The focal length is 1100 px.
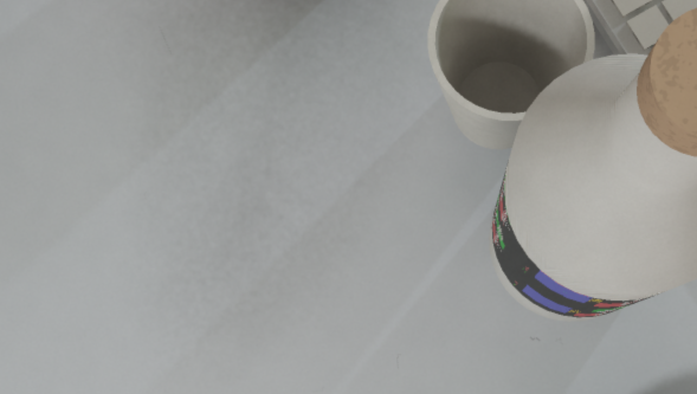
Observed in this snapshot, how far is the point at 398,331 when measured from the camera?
1.732 feet

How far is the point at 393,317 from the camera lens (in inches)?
20.83

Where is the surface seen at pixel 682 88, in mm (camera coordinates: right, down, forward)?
(70, -23, 232)

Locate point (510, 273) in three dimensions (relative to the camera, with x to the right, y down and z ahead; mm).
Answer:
(68, 32, 464)

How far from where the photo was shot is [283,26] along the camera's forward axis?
0.557m

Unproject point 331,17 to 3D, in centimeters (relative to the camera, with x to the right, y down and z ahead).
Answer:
(-0.8, -9.1, 55.6)

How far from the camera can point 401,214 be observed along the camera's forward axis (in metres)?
0.537

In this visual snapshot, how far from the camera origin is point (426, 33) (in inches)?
21.65

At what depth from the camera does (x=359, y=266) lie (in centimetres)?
53.5

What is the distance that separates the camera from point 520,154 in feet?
1.125

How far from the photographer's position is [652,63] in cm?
23.3

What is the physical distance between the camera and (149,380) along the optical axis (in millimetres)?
535
